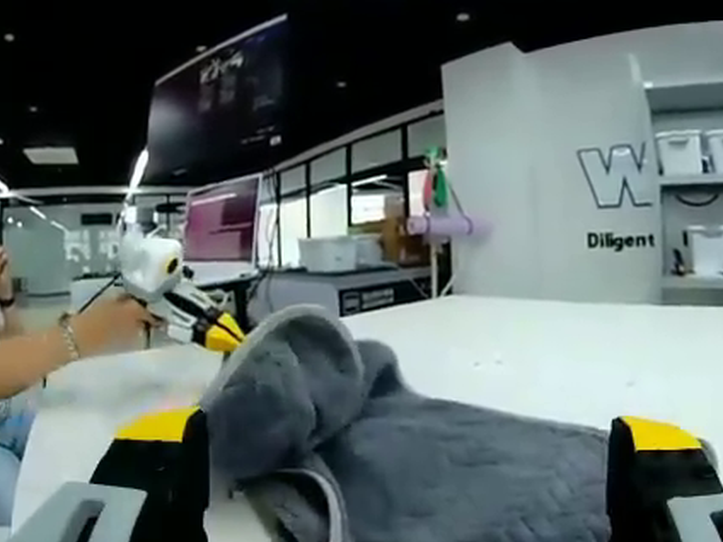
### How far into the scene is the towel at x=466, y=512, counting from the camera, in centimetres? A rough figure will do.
19 centimetres

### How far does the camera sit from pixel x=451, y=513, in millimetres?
189 millimetres

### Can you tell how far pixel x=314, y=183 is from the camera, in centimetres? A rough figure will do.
540 centimetres

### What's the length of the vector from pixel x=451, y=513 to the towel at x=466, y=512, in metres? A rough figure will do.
0.01 metres

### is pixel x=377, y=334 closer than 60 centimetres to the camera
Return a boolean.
false

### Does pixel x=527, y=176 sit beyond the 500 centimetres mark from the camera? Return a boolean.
false

